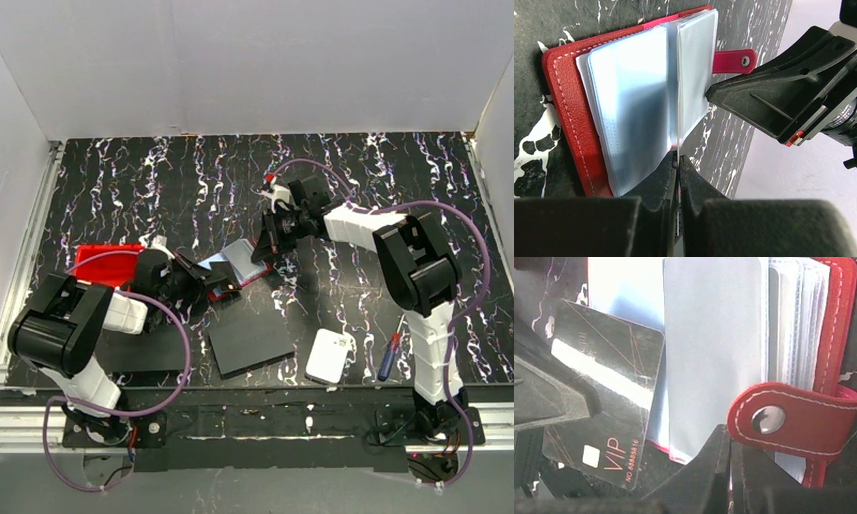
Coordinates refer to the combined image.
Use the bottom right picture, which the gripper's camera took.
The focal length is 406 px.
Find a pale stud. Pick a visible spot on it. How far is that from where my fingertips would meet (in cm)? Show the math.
Where the fingertips would meet: pixel (731, 431), depth ≈ 14.9 cm
Pale stud: pixel (778, 420), depth ≈ 12.3 cm
Forward = object depth − fingertip depth = 12.3 − 14.9 = -2.6 cm
Right of the fingertips ≈ 1.5 cm
Down from the fingertips ≈ -0.7 cm
Total distance = √(forward² + right² + down²) = √((-2.6)² + 1.5² + (-0.7)²) = 3.1 cm
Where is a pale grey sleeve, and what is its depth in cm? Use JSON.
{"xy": [714, 338], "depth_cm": 15.2}
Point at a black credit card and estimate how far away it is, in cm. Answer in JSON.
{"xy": [610, 431], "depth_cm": 19.7}
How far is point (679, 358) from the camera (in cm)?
16.9
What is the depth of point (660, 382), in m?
0.18
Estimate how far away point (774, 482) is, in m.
0.09
